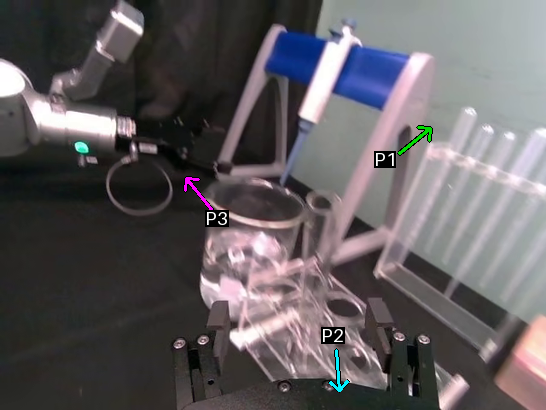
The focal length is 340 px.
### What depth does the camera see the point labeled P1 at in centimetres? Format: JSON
{"answer_cm": 76}

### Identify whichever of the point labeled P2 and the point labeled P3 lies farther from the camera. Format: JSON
{"answer": "point labeled P3"}

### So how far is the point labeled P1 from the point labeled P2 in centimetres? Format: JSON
{"answer_cm": 78}

